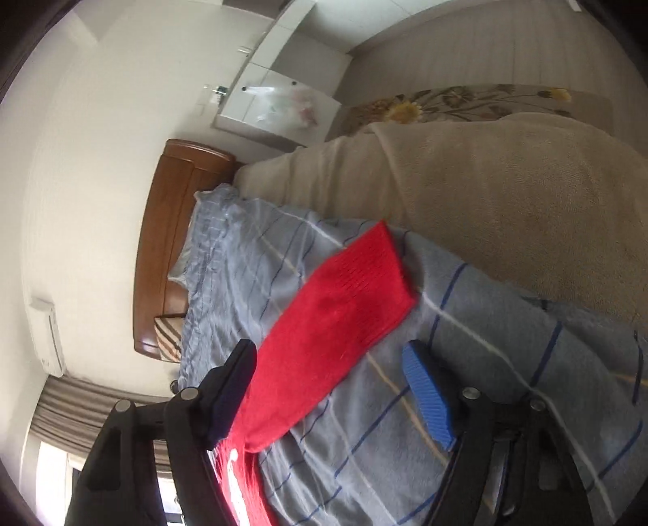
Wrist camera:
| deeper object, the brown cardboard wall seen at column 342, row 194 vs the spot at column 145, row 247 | not in the image |
| the spot at column 195, row 229 or the spot at column 459, row 228 in front | the spot at column 459, row 228 |
| the beige blanket seen at column 506, row 194 z distance from camera | 11 centimetres |
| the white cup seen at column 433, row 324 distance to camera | not found |
